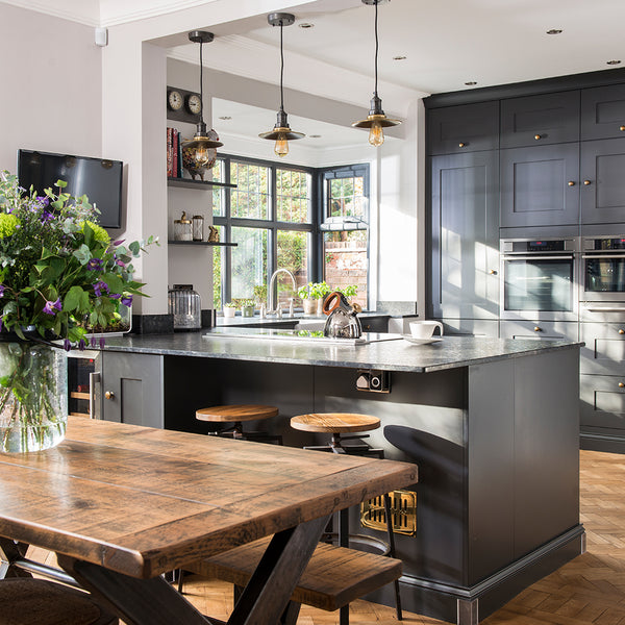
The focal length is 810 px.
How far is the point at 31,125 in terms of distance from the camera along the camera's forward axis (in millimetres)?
4457

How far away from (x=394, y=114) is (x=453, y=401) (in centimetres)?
426

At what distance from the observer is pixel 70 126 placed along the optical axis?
4.65 meters

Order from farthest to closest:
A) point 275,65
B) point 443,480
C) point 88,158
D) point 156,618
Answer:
point 275,65 > point 88,158 > point 443,480 > point 156,618

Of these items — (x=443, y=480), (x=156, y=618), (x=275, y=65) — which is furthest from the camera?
(x=275, y=65)

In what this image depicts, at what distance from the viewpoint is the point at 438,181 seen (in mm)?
6934

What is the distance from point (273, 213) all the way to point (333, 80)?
1.58 metres

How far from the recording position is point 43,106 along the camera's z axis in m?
4.51

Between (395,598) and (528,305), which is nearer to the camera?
(395,598)

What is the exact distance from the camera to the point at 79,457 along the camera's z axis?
1.87 meters

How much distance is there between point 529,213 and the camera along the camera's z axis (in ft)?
21.0

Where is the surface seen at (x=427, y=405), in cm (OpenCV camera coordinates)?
(45, 36, 315)

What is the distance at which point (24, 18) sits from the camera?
14.4ft

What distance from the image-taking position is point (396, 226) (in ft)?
23.1

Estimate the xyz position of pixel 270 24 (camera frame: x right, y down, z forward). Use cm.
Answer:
(-22, -149, 422)

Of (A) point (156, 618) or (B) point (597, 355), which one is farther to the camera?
(B) point (597, 355)

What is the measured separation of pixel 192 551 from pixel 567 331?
17.8 feet

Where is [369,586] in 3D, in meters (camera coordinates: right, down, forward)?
(0.14, 0.68, 2.01)

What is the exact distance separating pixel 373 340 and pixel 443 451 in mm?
1006

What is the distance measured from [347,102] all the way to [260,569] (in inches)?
208

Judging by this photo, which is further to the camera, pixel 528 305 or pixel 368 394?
pixel 528 305

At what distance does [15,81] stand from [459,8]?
2.53 meters

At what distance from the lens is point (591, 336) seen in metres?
6.11
